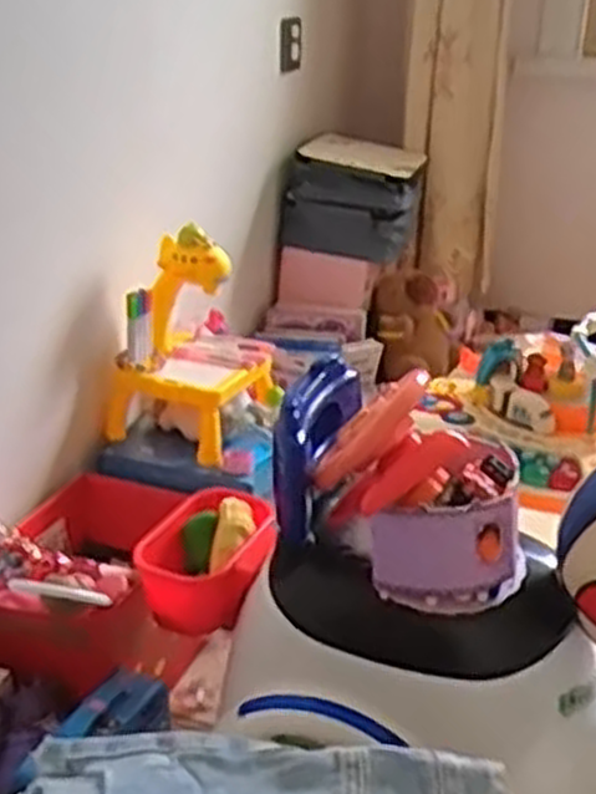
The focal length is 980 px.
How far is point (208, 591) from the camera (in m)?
1.030
